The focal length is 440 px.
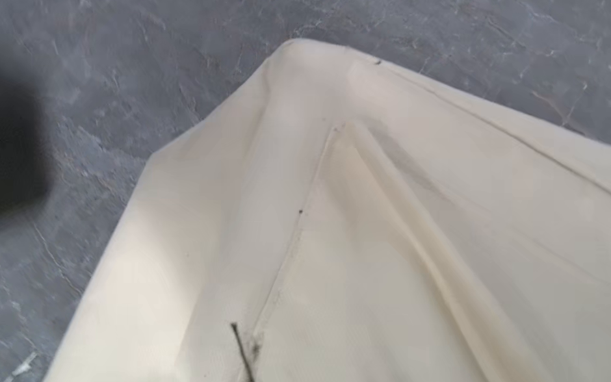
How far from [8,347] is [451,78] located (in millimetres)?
333

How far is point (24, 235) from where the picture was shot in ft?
0.858

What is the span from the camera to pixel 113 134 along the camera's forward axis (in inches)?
11.70

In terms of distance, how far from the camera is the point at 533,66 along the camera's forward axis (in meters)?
0.341

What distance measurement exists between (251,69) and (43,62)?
15.6 cm

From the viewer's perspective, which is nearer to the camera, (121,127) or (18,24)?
(121,127)

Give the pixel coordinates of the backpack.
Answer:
[470,319]

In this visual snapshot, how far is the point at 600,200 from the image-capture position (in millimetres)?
235

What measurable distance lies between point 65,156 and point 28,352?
4.80 inches

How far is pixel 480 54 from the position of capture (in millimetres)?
343

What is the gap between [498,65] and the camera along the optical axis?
34.0cm

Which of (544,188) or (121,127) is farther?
(121,127)

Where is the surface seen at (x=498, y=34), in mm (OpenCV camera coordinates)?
(142, -107, 353)

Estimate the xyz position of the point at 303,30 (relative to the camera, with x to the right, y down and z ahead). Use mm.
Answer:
(-3, -112, 346)

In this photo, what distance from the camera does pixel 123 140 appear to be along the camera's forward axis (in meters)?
0.296

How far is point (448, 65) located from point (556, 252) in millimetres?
160

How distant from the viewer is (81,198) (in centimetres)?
27.5
